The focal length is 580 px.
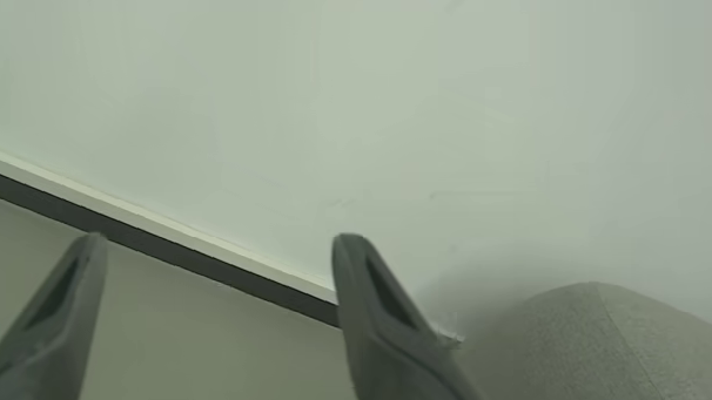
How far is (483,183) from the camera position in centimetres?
76.6

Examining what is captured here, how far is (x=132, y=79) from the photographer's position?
1.958ft

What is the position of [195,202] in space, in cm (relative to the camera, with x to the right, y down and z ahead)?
(-20.1, 0.2, 70.2)

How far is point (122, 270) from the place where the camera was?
2.273ft

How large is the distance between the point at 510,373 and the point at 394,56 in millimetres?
384

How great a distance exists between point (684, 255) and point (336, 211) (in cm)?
49.9

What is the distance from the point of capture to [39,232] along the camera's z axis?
0.647m

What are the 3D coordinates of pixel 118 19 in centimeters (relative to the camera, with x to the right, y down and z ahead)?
(-24.2, -19.0, 55.8)

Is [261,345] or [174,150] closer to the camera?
[174,150]

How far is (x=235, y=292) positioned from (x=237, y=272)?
0.125ft

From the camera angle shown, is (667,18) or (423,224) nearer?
(667,18)

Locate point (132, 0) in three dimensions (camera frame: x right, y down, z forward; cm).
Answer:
(-22.3, -20.6, 55.1)

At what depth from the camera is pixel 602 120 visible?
0.744 m

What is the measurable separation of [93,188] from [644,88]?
654mm

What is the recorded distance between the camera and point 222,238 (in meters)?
0.743

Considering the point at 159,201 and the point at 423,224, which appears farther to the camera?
the point at 423,224

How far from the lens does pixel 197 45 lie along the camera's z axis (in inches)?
23.30

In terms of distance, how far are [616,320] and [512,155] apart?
8.58 inches

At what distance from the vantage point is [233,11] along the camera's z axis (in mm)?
581

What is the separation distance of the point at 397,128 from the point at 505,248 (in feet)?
0.836

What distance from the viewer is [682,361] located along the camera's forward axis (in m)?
0.638
